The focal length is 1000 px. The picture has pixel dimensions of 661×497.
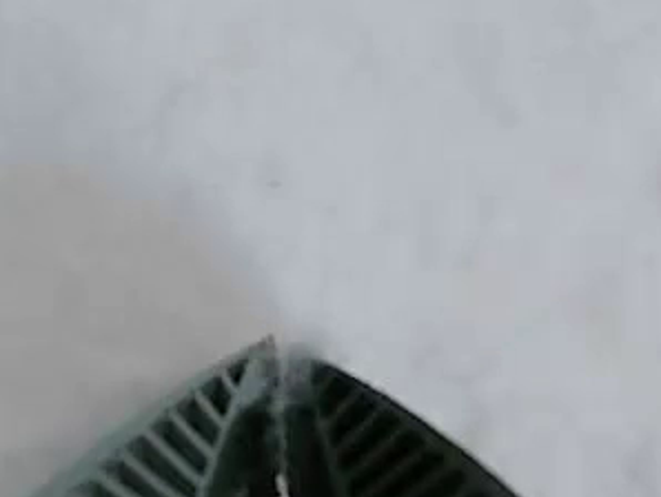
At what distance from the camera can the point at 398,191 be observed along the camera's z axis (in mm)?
135

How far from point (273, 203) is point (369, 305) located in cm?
1.9

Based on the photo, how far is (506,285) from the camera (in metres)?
0.14

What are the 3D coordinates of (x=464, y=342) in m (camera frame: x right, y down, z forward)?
(0.018, 0.013, 0.138)

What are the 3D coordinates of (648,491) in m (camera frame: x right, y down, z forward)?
(0.044, 0.033, 0.140)

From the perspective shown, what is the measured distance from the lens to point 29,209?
0.447 ft

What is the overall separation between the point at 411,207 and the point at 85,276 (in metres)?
0.04

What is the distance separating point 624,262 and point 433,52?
0.126 ft

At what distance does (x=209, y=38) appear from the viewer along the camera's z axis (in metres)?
0.13

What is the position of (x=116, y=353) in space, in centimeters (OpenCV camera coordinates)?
(-2.9, 1.4, 13.8)

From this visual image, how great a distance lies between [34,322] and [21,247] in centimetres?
1.1

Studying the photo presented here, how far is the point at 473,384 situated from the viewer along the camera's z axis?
0.14m

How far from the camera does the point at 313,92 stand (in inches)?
5.25

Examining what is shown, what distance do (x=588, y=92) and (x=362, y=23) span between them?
3.2 centimetres

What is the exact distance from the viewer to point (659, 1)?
0.13 m

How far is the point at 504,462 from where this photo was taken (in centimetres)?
14.0

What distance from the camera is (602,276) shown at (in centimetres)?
13.6
